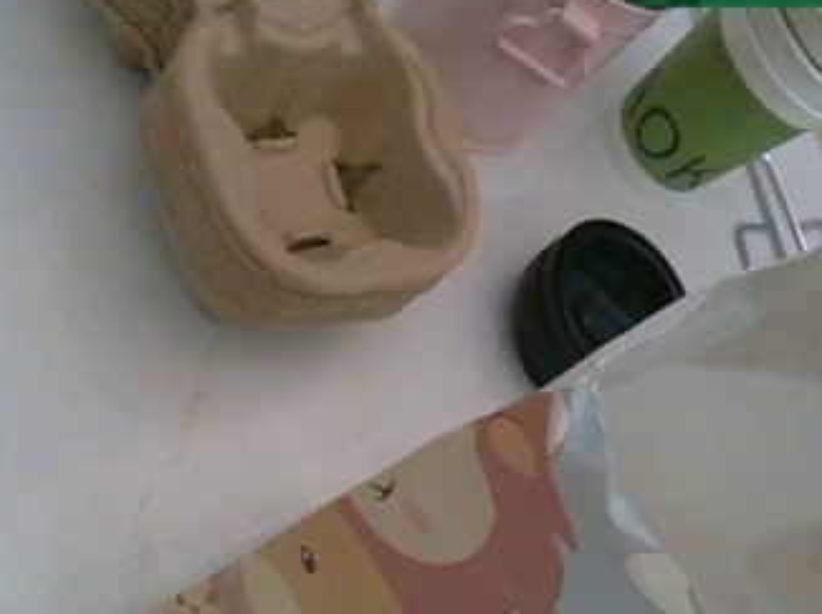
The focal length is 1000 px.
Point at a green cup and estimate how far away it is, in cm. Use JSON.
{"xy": [696, 122], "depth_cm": 50.7}
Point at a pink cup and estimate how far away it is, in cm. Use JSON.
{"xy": [504, 11], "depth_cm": 41.3}
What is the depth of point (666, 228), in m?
0.564
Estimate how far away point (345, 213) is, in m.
0.384
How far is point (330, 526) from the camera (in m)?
0.155
